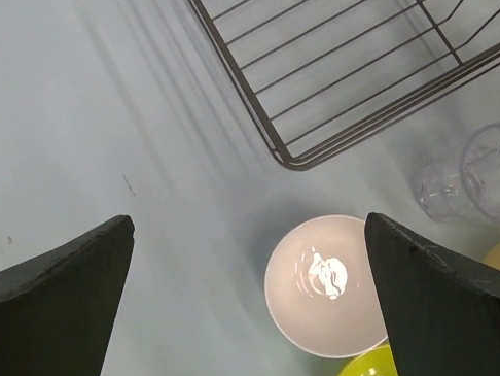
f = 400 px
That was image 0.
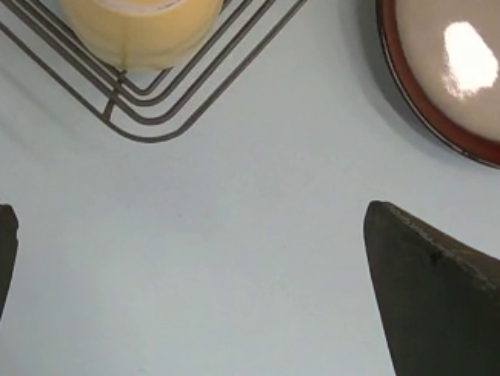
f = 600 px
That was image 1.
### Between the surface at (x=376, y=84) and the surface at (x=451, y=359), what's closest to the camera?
surface at (x=451, y=359)

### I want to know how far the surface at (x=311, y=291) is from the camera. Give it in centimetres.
37.6

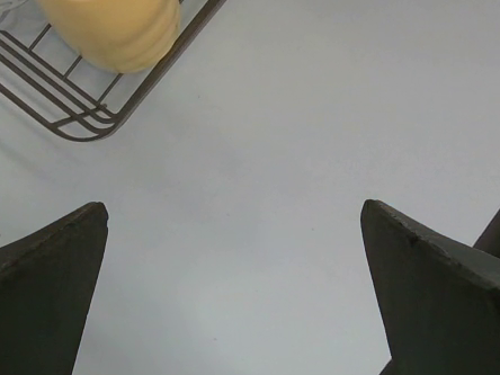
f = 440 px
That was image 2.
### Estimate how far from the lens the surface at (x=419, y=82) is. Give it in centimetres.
35.7

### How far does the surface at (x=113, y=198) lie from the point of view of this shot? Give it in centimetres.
33.8

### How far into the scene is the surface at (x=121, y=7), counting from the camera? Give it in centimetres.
22.2

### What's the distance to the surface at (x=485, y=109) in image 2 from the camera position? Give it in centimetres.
36.4

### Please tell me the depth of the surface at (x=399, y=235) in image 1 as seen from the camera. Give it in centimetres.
12.9

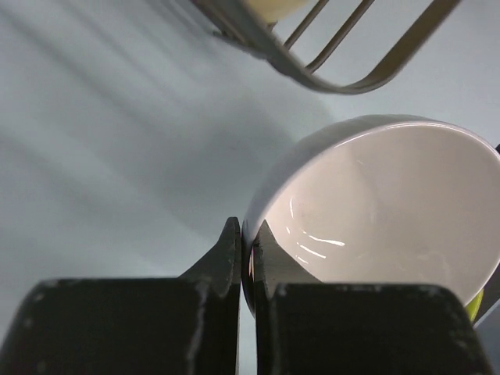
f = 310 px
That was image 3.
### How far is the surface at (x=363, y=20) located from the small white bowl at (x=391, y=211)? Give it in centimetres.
12.5

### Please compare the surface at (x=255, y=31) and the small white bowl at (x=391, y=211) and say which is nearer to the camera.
surface at (x=255, y=31)

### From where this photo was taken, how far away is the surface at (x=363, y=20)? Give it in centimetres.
19.7

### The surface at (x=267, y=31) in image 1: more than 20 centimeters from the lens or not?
yes

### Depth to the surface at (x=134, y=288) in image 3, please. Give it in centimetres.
3.4

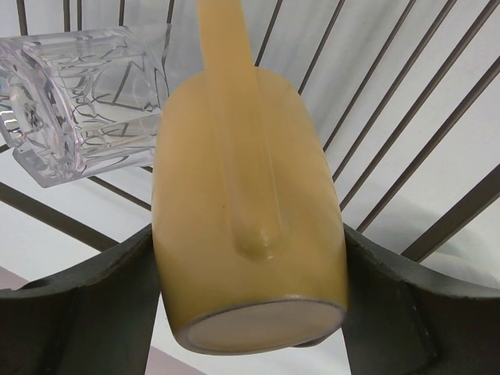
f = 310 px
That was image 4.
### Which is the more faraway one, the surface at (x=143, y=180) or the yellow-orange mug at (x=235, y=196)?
surface at (x=143, y=180)

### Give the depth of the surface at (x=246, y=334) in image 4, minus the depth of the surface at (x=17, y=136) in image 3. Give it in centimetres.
-6.3

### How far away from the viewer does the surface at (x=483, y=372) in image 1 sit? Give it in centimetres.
9.4

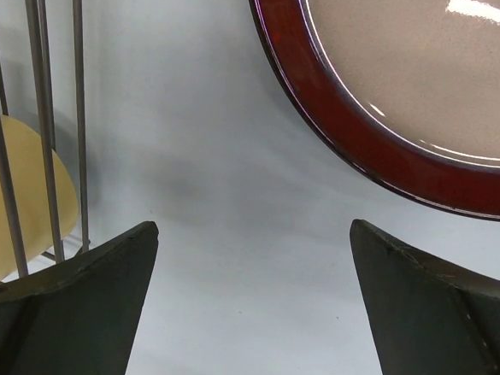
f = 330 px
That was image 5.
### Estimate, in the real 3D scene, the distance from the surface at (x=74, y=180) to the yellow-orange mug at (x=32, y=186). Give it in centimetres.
4.6

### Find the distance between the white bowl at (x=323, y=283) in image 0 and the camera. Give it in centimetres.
38.2

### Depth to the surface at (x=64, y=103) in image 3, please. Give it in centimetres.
16.1

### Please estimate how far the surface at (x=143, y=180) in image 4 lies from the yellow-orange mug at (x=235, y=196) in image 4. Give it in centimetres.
23.0

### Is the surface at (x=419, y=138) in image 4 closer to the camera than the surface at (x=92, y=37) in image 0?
yes

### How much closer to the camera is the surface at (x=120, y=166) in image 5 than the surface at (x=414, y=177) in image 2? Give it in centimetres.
16.4

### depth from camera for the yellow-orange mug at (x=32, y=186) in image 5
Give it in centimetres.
16.8

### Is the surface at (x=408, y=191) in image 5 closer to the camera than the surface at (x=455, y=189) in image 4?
yes

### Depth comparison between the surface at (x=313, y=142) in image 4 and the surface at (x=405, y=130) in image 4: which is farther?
surface at (x=405, y=130) in image 4

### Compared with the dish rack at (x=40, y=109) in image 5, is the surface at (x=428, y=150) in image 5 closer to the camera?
yes

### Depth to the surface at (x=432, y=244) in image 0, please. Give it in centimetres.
10.9

